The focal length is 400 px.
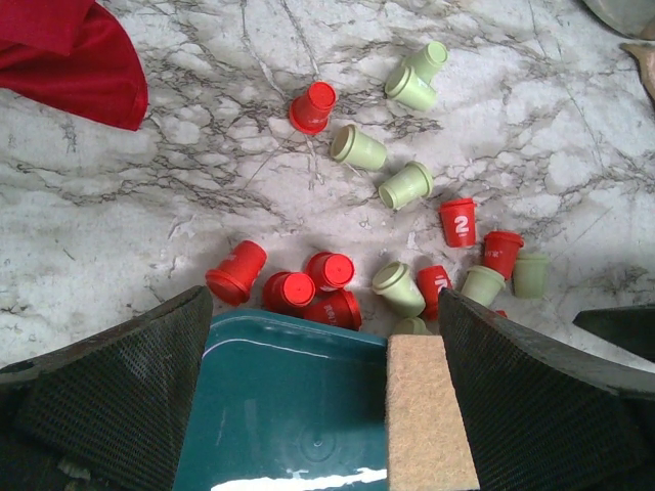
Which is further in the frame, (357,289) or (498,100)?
(498,100)

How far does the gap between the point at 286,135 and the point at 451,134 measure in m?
0.179

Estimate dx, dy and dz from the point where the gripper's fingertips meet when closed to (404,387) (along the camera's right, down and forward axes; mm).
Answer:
(57, 74, 113)

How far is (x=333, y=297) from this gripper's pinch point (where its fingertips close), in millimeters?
165

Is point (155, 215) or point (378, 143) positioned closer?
point (155, 215)

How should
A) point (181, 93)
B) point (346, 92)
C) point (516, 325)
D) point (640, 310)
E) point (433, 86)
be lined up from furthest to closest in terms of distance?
1. point (433, 86)
2. point (346, 92)
3. point (181, 93)
4. point (640, 310)
5. point (516, 325)

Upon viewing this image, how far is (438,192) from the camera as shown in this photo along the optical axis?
15.62 inches

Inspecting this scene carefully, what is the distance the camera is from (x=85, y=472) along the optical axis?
7.7 cm

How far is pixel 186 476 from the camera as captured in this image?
0.275 meters

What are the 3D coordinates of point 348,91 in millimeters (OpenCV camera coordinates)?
(21, -151, 388)

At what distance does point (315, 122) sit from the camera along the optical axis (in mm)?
347

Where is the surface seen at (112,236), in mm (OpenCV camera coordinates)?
(-159, -8, 294)

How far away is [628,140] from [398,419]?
49.2 centimetres

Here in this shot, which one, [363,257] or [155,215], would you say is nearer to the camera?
[155,215]

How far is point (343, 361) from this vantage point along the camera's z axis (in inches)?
12.82

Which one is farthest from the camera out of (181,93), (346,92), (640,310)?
(346,92)

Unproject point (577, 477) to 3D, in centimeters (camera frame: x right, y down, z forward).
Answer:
(4.4, 4.0, 6.9)

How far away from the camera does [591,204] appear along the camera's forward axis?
0.463 m

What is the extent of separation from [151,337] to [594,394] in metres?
0.094

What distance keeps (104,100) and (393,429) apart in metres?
0.316

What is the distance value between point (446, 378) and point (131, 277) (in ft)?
0.776

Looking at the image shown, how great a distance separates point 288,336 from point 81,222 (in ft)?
0.567

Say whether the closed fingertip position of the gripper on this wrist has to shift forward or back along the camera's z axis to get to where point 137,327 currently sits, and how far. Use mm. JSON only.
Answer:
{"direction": "back", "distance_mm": 49}

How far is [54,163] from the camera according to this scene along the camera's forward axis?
11.52 inches

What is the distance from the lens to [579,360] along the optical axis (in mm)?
81

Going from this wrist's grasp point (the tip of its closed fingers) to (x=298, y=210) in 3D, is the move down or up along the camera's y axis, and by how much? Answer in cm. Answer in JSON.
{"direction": "up", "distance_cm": 5.0}

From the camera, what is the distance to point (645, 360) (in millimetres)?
436
